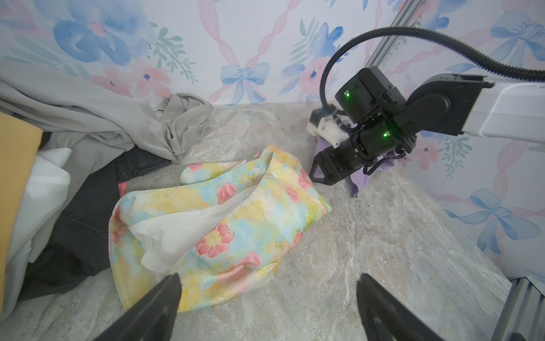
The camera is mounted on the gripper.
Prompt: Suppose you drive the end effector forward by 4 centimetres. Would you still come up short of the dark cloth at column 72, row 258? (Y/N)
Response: Y

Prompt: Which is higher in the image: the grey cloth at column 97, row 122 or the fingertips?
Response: The grey cloth at column 97, row 122

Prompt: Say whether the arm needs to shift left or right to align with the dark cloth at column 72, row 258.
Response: Left

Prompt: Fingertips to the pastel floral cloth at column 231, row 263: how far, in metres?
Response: 0.179 metres

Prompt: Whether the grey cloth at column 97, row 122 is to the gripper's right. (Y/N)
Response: N

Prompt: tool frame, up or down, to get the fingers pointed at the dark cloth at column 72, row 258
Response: Down

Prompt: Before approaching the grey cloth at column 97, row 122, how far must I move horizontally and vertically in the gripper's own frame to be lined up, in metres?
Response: Left: 0.224 metres, then up: 0.032 metres

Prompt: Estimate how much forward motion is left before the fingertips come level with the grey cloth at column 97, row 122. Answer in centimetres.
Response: 19.8 centimetres

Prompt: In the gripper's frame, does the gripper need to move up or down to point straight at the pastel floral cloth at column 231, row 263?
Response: Down

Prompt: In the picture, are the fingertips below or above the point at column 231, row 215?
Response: Below

